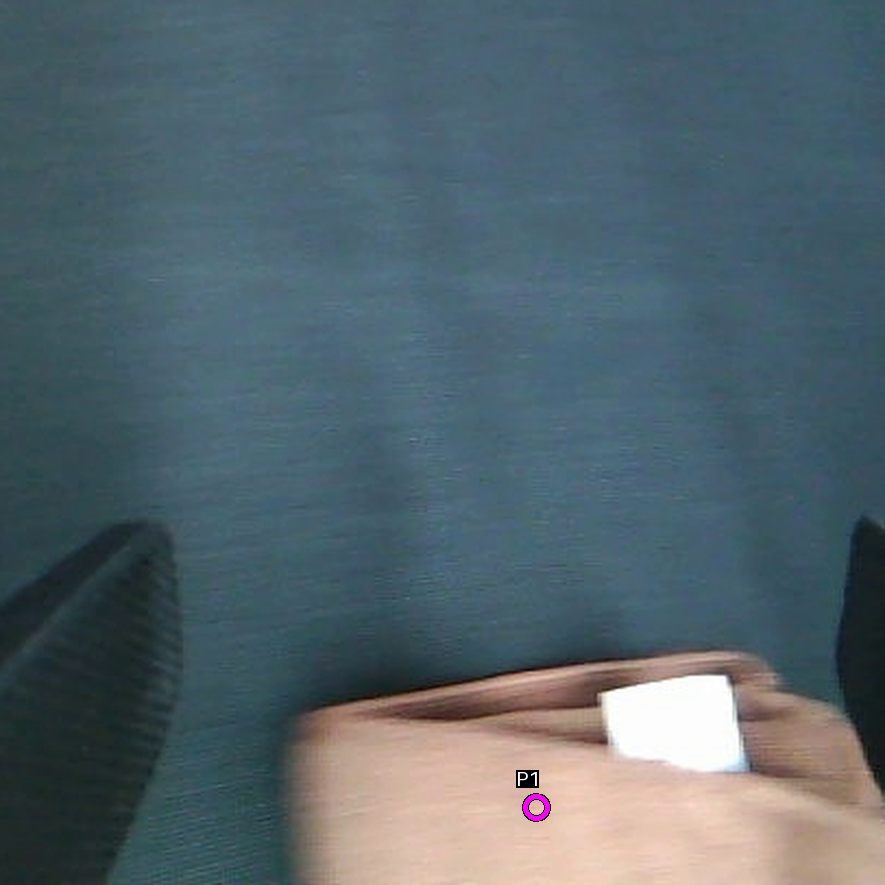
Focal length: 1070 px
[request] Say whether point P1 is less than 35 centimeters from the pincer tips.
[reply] yes
